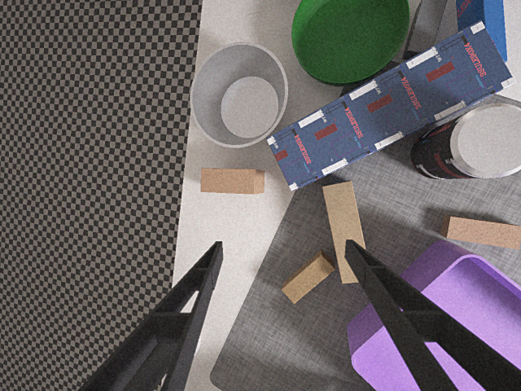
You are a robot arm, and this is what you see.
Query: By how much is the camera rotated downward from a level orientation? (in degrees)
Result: About 75°
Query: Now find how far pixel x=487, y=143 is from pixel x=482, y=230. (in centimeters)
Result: About 14.9 cm
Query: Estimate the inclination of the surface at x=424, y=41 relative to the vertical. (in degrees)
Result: About 90°
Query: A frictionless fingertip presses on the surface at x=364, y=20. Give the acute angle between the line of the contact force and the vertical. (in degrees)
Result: About 0°
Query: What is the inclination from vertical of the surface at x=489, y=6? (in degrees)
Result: About 90°
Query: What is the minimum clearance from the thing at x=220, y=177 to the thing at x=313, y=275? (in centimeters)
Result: About 12.3 cm
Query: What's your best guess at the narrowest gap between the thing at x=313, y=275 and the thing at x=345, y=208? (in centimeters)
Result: About 0.5 cm
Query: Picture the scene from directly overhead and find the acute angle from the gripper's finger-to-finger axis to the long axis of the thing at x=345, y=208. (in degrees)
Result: About 79°
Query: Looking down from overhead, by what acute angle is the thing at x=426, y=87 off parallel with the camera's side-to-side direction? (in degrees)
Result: About 26°
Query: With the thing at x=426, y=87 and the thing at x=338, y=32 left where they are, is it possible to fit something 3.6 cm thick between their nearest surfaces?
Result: No
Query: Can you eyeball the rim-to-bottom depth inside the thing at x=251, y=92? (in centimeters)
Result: About 5.6 cm
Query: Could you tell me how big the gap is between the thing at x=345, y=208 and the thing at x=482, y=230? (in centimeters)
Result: About 10.2 cm
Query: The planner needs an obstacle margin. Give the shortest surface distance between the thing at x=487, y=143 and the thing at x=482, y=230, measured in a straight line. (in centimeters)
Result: About 4.9 cm
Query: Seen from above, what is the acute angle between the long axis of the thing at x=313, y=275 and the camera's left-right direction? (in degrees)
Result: About 45°
